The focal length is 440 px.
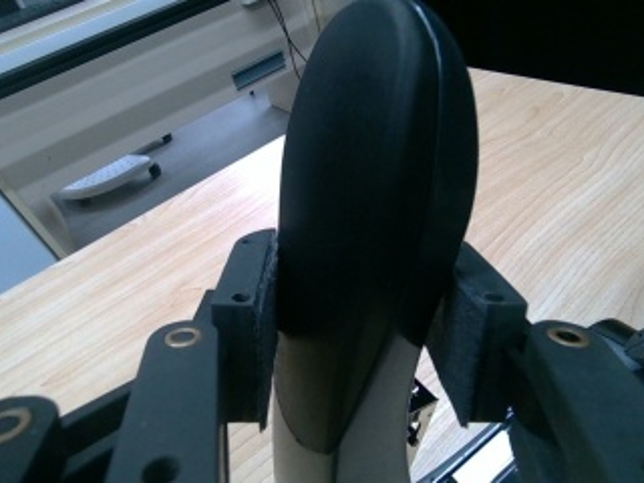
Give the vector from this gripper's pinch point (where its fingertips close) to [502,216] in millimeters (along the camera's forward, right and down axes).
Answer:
(277, 154, -30)

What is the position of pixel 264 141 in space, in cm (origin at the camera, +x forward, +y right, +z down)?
(192.1, -25.5, -44.0)

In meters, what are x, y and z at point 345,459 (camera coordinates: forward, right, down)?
(0.092, 0.005, 0.046)

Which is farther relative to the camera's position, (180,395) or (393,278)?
(393,278)

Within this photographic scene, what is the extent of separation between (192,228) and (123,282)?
94mm

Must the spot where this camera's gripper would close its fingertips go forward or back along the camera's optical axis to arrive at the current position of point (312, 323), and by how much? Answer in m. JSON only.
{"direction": "back", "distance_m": 0.025}

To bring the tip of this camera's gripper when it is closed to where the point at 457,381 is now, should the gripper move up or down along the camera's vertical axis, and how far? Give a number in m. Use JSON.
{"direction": "down", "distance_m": 0.019}

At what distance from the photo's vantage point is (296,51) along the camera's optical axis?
1.566 m

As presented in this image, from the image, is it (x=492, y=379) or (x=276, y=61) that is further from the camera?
(x=276, y=61)

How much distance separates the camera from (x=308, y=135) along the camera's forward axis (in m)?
0.084

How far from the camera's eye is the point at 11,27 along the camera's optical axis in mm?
1288

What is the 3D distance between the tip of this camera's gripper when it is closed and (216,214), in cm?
40.6

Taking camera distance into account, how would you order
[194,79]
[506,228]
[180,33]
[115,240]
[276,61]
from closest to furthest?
1. [506,228]
2. [115,240]
3. [180,33]
4. [194,79]
5. [276,61]

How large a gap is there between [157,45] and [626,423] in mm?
1573

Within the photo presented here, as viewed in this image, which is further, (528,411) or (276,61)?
(276,61)

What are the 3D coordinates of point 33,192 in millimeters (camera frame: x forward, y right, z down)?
(1295, -887, -151)

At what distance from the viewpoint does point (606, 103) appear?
482 mm

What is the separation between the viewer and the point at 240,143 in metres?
1.965

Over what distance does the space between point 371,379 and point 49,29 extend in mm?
1389

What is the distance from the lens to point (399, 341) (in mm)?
84

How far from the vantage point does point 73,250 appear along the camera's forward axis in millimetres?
1559

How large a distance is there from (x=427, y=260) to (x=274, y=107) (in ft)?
7.294

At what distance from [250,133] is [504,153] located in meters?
1.704

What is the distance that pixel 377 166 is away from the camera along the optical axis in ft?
0.239

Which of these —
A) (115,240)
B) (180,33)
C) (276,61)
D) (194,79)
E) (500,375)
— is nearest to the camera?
(500,375)

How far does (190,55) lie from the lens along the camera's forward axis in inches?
56.87

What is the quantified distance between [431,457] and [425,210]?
0.751 feet
